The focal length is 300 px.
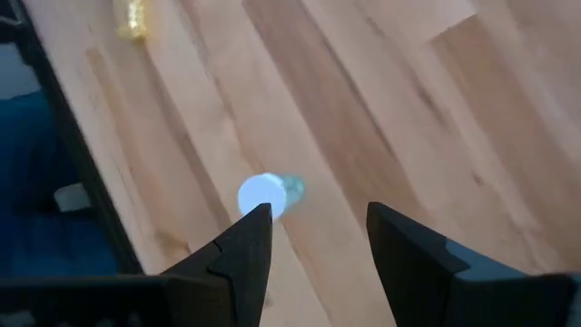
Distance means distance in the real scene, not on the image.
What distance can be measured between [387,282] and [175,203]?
204 millimetres

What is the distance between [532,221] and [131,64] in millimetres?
324

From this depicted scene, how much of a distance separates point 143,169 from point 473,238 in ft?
0.852

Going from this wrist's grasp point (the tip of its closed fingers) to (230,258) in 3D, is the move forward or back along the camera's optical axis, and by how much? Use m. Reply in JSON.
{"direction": "back", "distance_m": 0.044}

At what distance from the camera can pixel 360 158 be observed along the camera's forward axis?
208 mm

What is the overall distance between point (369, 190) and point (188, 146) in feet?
0.488

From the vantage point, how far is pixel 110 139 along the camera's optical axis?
0.860 feet

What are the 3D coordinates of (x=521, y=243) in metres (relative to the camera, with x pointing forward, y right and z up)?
(0.185, 0.143, -0.051)

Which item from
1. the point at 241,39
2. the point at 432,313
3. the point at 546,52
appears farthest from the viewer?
the point at 241,39

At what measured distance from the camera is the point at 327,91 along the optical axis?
0.213 metres

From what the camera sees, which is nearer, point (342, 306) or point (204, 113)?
point (342, 306)

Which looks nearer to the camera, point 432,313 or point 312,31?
point 432,313

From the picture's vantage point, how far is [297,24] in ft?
0.712

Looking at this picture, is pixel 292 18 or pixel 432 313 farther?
pixel 292 18

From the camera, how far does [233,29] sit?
22.9 centimetres

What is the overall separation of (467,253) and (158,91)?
0.829ft

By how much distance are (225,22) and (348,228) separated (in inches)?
7.26

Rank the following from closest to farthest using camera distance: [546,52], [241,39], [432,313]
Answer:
[432,313] < [546,52] < [241,39]

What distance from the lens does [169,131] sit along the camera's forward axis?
24.6 centimetres

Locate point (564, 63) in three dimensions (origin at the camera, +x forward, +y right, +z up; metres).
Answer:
(0.176, 0.162, 0.061)

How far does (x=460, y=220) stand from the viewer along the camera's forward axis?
0.193 m

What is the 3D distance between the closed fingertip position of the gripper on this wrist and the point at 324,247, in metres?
0.116

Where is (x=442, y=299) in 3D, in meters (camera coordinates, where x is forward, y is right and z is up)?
(0.062, 0.031, -0.029)

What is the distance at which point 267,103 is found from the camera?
0.224 metres

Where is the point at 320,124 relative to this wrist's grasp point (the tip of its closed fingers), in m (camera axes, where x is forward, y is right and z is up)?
(0.105, 0.007, 0.047)

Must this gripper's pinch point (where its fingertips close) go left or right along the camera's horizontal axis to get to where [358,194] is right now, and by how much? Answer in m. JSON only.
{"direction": "right", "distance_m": 0.033}

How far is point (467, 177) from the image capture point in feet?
0.628
